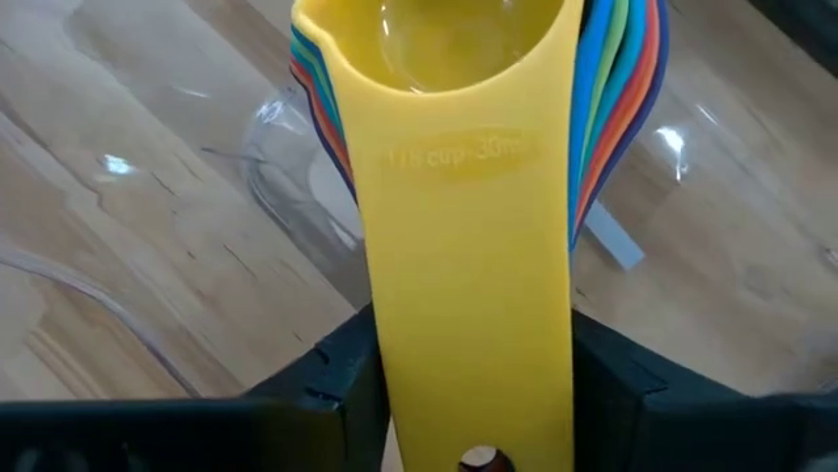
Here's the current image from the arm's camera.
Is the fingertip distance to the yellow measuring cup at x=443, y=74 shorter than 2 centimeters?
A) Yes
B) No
B
